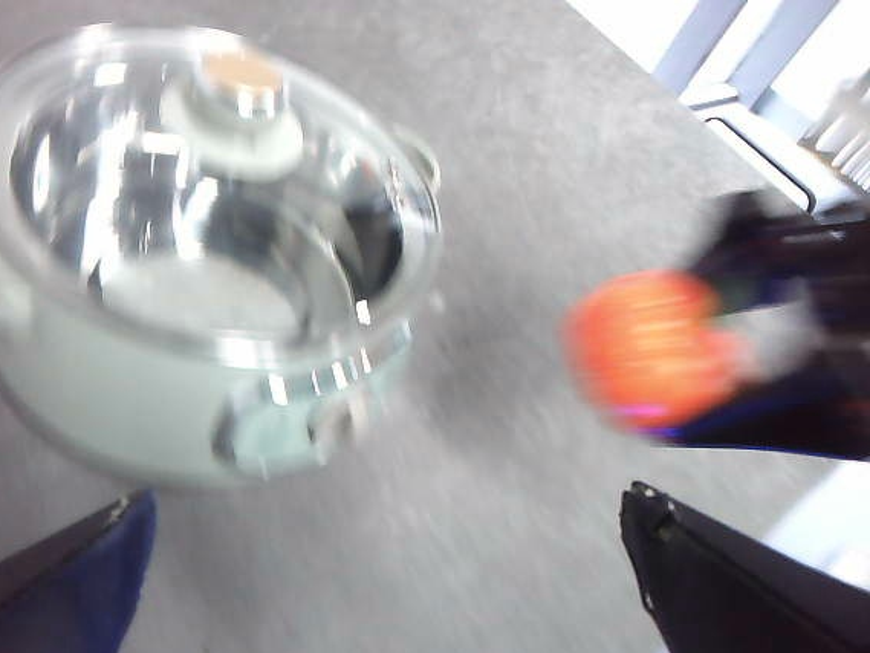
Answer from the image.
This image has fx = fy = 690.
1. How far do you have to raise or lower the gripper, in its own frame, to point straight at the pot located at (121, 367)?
down by 1.5 inches
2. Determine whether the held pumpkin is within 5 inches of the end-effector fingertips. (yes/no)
no
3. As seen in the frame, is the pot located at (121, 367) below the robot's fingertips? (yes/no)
no
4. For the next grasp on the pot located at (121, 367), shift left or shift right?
left
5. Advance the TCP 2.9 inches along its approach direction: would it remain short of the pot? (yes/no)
yes
